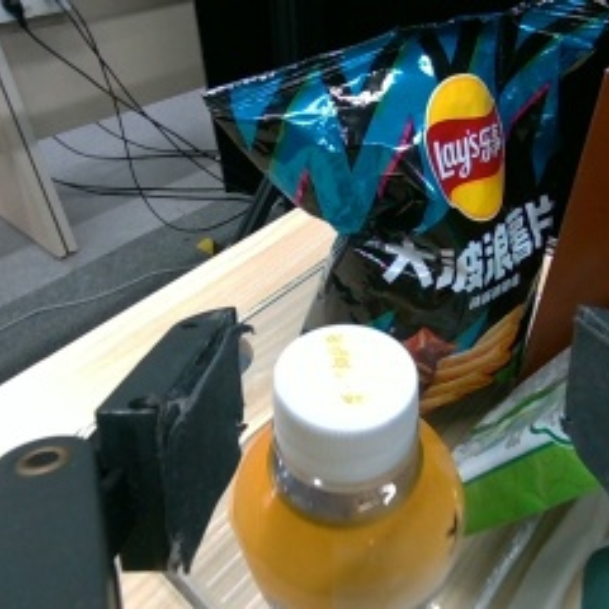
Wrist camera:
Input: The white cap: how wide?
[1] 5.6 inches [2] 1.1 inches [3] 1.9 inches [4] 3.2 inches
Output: 2
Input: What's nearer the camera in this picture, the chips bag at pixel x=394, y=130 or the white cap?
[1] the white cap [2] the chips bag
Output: 1
